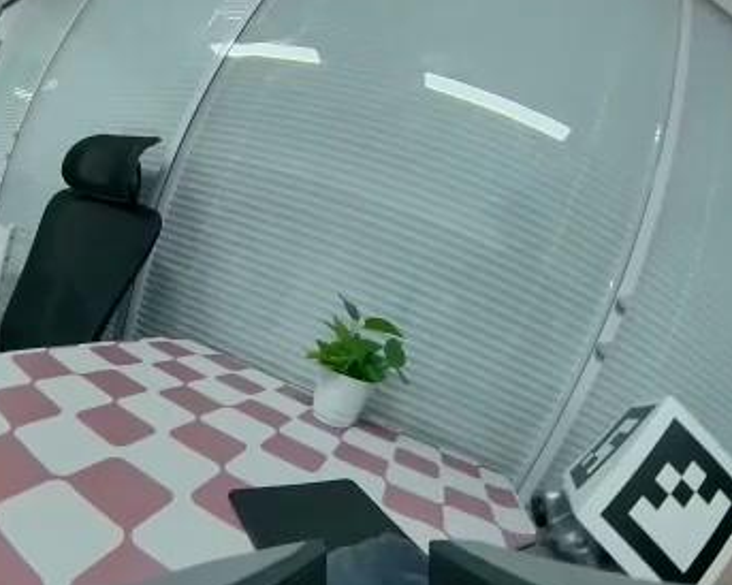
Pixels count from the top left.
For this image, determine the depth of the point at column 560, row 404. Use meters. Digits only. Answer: 0.591
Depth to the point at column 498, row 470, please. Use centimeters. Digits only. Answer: 59.4
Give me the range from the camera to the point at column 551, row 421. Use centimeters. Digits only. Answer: 58.9
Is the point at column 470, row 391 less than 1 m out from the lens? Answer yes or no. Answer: yes
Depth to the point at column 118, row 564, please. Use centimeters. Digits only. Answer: 13.5
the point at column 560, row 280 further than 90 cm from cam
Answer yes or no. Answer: no
